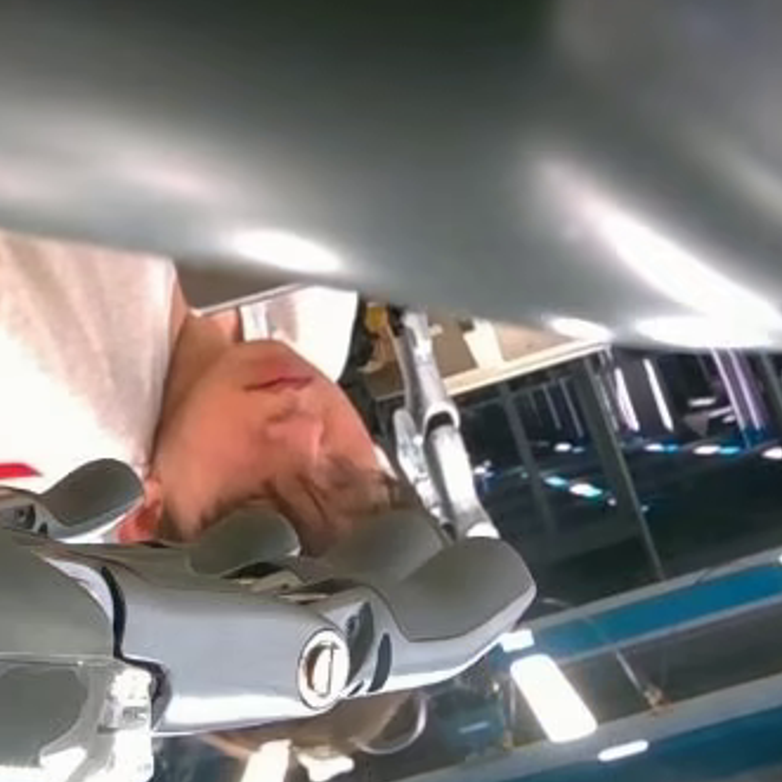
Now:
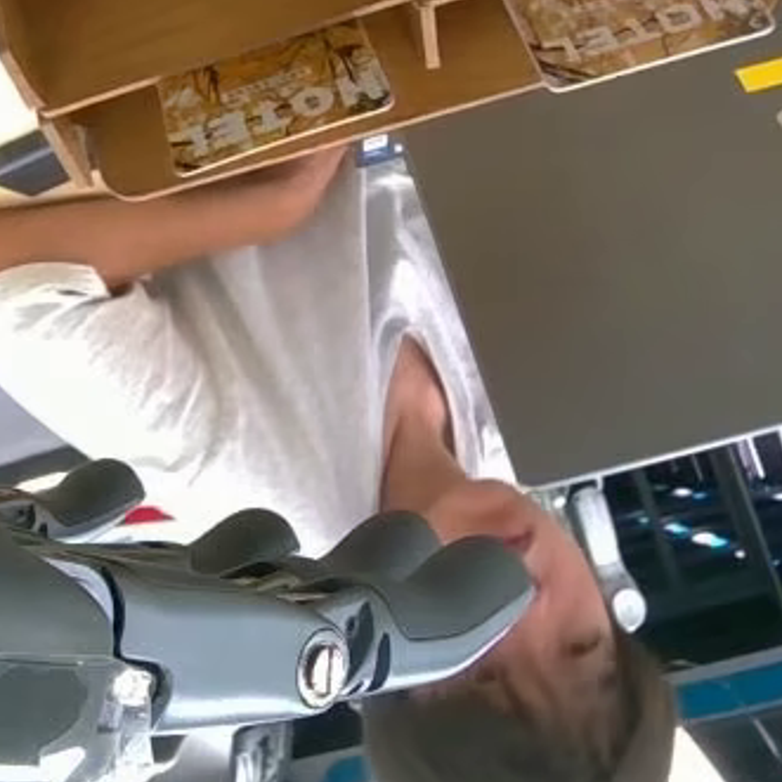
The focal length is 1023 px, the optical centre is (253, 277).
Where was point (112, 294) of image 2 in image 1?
out of view
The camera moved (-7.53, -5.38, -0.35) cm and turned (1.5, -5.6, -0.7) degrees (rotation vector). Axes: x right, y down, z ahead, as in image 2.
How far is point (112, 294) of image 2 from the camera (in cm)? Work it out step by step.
Same point in image 1: out of view, so can't triangulate
Depth ≈ 65.5 cm
